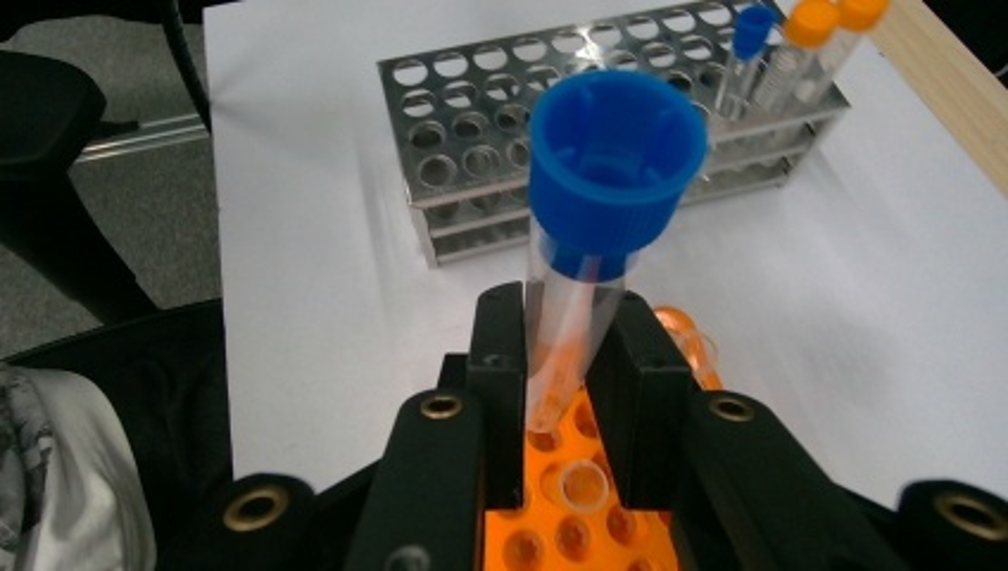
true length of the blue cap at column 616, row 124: 2.2 cm
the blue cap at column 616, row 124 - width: 1.5 cm
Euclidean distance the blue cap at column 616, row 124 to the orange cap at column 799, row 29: 23.8 cm
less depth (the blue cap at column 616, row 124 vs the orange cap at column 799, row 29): The blue cap
